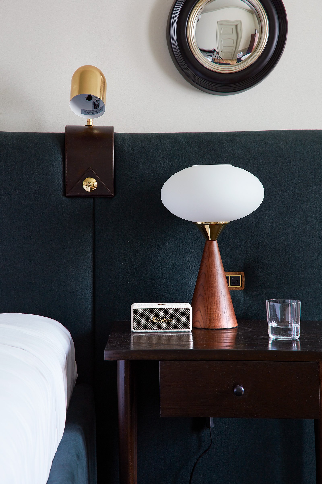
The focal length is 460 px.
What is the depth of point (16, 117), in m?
1.485
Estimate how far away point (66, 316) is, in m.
1.350
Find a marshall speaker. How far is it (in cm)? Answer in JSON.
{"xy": [161, 317], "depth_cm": 121.1}
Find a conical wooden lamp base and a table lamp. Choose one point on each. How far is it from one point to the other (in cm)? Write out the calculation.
Conical wooden lamp base: pixel (212, 293), depth ≈ 123.0 cm
Table lamp: pixel (218, 211), depth ≈ 119.5 cm
Difference across the image ≈ 21.4 cm
Depth difference = 123.0 - 119.5 = 3.5 cm
Distance = √(difference across the image² + depth difference²) = √(21.4² + 3.5²) = 21.7 cm
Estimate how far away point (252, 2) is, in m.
1.473
